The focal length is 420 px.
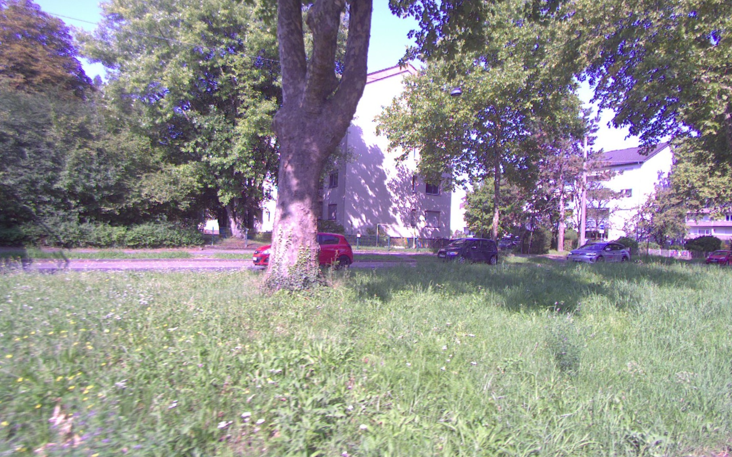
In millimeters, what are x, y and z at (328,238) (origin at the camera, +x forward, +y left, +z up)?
(16857, 1517, -405)

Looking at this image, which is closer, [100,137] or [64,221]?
[64,221]

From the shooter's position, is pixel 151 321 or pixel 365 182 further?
pixel 365 182

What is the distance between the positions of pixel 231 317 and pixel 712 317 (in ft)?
21.5

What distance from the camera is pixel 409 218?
36.9m

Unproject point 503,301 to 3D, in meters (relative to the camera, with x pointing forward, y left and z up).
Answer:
(6.27, -2.05, -1.04)

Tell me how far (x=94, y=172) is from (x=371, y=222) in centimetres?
2004

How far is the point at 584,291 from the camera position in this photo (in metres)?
7.60

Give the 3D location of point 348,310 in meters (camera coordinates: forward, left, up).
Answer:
(5.45, 0.22, -1.02)

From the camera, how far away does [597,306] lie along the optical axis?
21.0 ft

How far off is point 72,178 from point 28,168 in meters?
2.10

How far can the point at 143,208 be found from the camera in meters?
23.0

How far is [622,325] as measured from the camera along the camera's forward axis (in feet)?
18.3

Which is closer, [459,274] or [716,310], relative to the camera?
[716,310]

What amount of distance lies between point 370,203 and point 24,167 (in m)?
22.4

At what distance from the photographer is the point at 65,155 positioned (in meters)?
19.6

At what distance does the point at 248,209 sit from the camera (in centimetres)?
2905

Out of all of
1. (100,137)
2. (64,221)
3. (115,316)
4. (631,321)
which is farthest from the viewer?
(100,137)

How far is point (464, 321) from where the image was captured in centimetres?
526

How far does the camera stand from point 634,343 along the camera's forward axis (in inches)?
187

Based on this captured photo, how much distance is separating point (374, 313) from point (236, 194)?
2289cm

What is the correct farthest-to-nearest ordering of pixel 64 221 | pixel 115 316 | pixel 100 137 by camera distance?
pixel 100 137, pixel 64 221, pixel 115 316

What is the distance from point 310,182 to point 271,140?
3.05 ft
